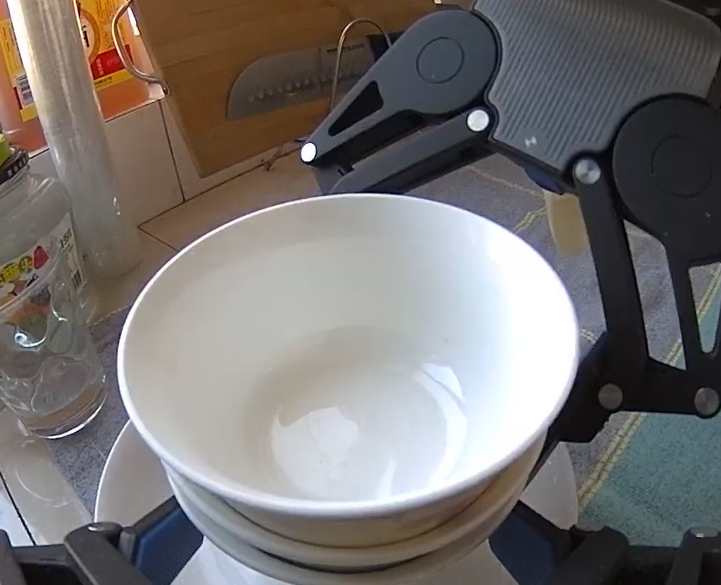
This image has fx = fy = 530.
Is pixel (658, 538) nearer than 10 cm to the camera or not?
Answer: no
